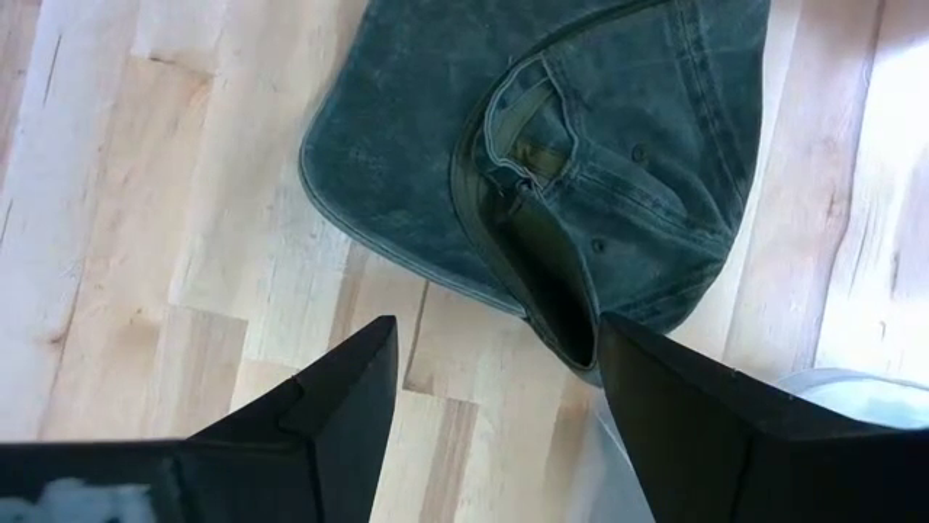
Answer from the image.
wrist cam up-down from the tool axis to the hat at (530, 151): 0.021 meters up
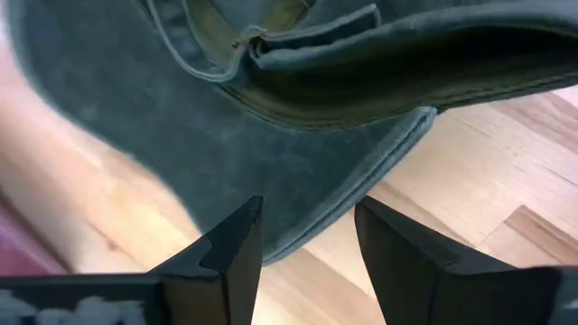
wrist cam up-down from the tool axis to the hat: 0.034 meters up
